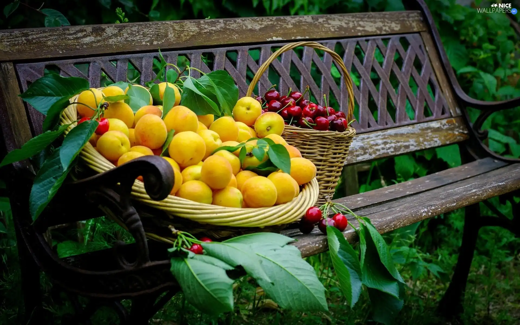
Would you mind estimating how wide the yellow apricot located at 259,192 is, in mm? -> 48 millimetres
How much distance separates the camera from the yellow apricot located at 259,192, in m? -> 0.971 metres
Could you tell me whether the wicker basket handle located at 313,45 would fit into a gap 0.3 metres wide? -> Yes
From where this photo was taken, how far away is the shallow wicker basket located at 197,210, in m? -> 0.922 metres
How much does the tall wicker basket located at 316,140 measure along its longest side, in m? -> 0.258 metres
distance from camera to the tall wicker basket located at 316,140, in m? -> 1.146 metres
